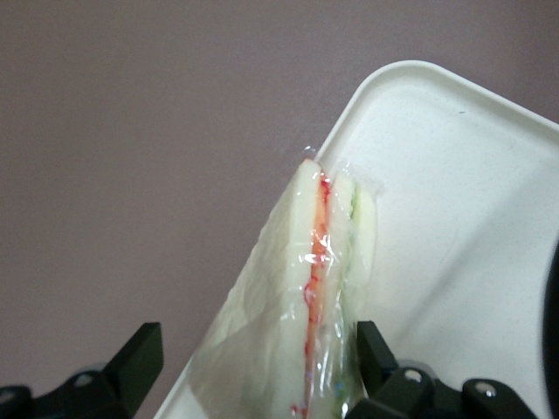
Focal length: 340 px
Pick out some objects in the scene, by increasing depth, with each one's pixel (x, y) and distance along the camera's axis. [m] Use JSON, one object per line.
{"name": "wrapped sandwich", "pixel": [279, 346], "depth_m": 0.132}
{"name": "white tray", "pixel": [465, 176], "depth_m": 0.192}

